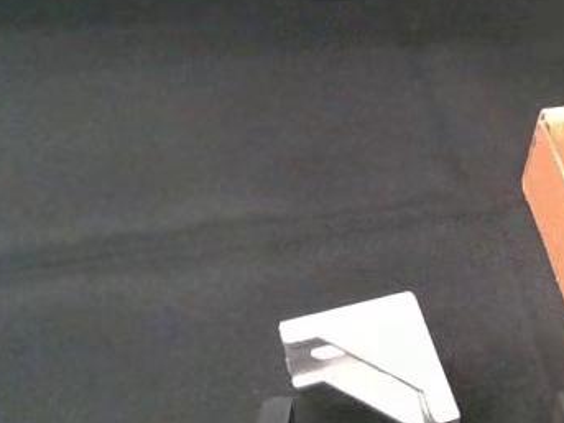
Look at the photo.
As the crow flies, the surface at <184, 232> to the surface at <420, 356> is 0.107 m.
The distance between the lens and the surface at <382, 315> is 0.181 m.
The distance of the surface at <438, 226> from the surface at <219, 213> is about 0.082 m.
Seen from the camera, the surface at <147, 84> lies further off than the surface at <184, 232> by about 0.047 m.
